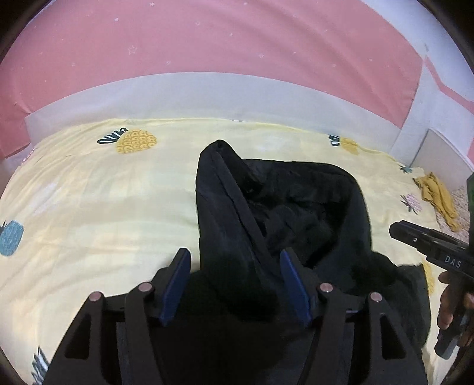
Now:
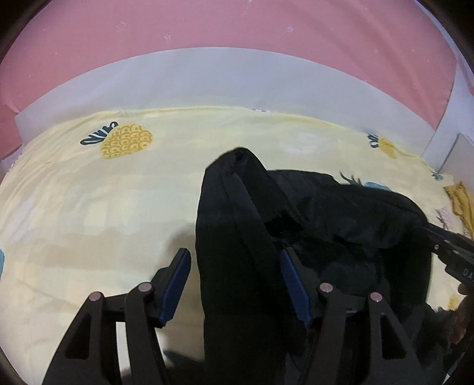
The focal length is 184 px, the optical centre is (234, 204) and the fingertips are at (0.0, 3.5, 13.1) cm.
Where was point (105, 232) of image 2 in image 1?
[127, 199]
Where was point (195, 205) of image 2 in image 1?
[193, 182]
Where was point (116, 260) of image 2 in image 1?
[137, 216]
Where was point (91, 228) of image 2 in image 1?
[116, 197]
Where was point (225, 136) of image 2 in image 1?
[211, 139]
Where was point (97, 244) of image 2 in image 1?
[122, 206]
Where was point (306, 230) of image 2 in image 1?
[265, 191]
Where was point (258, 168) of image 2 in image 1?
[230, 152]
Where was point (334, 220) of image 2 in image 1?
[285, 186]
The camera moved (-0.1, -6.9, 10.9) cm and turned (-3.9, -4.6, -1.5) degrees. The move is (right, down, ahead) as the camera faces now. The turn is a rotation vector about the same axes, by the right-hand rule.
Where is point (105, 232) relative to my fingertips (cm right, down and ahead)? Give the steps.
Same point in image 1: (127, 199)
Lens distortion: too large to triangulate
Depth by eye: about 19.0 cm
Right of the camera: about -16.5 cm
Down from the camera: about 3.6 cm
Offset = (right, down, depth) - fingertips = (-16.5, 3.6, 19.0) - (0.0, 3.5, 13.1) = (-16.5, 0.1, 5.9) cm
Between the fingers? no
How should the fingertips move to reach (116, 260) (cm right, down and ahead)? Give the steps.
Same point in image 1: (137, 216)
Lens distortion: too large to triangulate
Depth by eye: about 17.2 cm
Right of the camera: about -13.5 cm
Down from the camera: about 6.5 cm
Offset = (right, down, depth) - fingertips = (-13.5, 6.5, 17.2) - (0.0, 3.5, 13.1) = (-13.5, 3.0, 4.1) cm
Between the fingers? no
